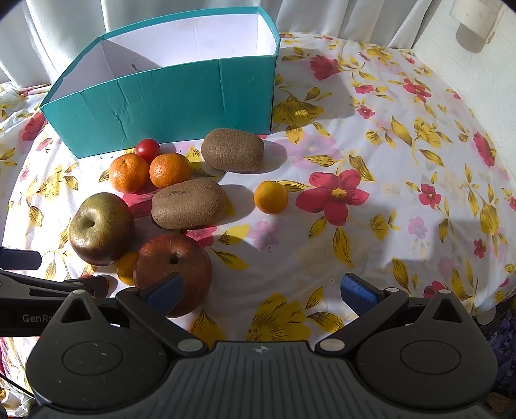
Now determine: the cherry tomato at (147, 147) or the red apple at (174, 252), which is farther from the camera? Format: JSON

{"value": "cherry tomato"}

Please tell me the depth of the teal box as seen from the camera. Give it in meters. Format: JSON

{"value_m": 0.190}

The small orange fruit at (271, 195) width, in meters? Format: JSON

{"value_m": 0.032}

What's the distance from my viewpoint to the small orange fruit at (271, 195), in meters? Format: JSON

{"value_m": 0.220}

